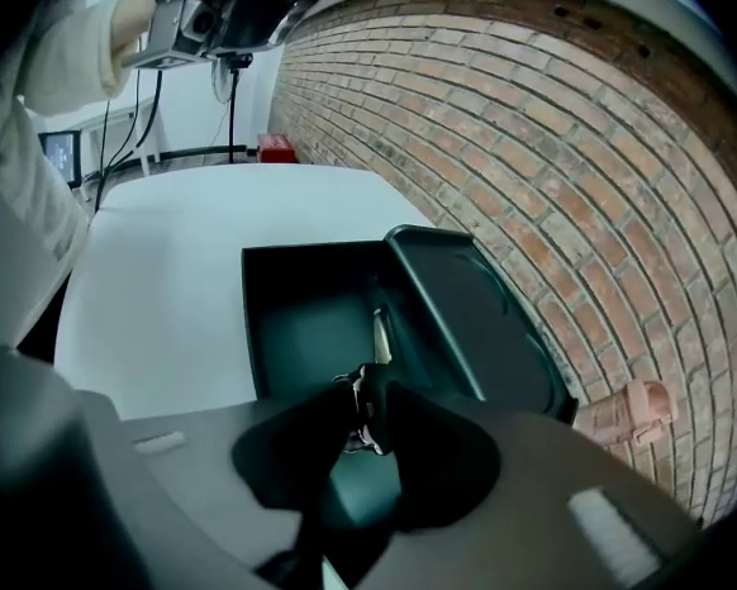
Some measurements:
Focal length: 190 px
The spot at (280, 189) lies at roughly 286 millimetres from the camera.
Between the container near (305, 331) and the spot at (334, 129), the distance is 995 millimetres.
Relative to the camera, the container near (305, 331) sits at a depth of 174 millimetres.
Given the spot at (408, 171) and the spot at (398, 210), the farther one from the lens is the spot at (408, 171).
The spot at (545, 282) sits 328 millimetres from the camera.
